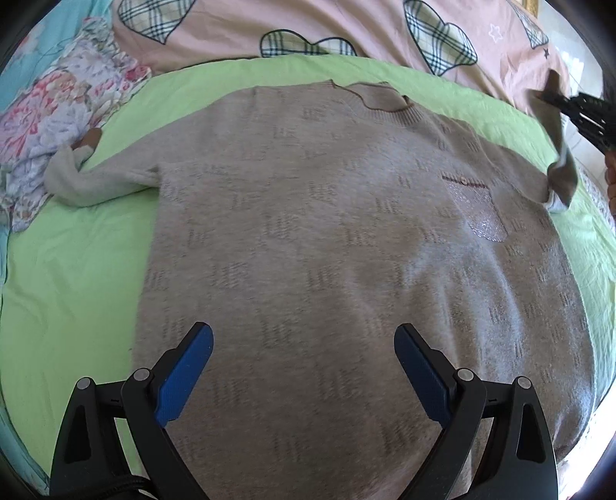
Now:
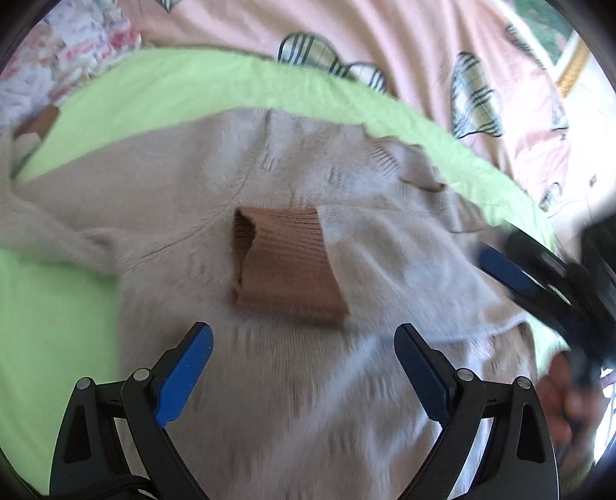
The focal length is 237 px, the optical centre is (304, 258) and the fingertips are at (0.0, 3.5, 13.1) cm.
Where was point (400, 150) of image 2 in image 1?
[365, 87]
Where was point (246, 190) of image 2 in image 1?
[245, 134]
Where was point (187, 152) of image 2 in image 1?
[202, 125]
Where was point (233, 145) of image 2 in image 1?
[232, 114]
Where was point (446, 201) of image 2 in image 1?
[419, 116]
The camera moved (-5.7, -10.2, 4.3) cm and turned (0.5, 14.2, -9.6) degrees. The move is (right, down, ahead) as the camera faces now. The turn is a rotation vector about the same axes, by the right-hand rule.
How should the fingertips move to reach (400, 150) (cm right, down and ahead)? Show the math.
Same point in image 1: (365, 87)
Lens distortion: too large to triangulate
Depth ≈ 26.8 cm
Right of the camera ≈ 12.6 cm
Down from the camera ≈ -14.1 cm
From the fingertips = (right, down, depth) - fingertips = (12.6, -14.1, 26.8) - (0.0, 3.5, 13.1) = (12.6, -17.6, 13.7) cm
Is that point where the fingertips would close? no
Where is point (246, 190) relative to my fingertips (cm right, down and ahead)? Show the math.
Same point in image 1: (245, 134)
Lens distortion: too large to triangulate
Depth ≈ 17.3 cm
Right of the camera ≈ -4.4 cm
Down from the camera ≈ -5.2 cm
From the fingertips = (right, down, depth) - fingertips = (-4.4, -5.2, 17.3) - (0.0, 3.5, 13.1) = (-4.4, -8.7, 4.2) cm
Is that point where the fingertips would close? no
